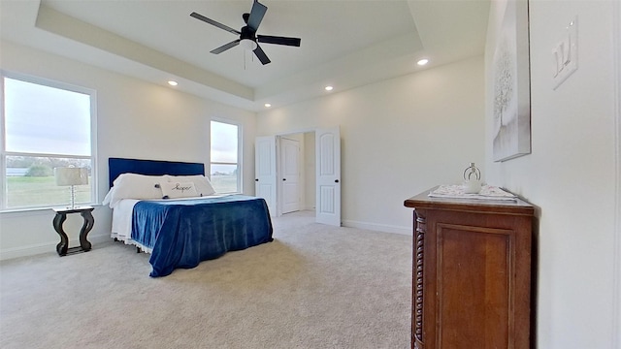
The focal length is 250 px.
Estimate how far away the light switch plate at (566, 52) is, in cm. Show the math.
Edges: (576, 16), (554, 89)
True size ≈ 22.0 cm
Apparent size = sqrt((576 - 554)^2 + (89 - 16)^2) = 76 px
Depth = focal length * true size / apparent size = 250 * 22.0 / 76 = 72.4 cm
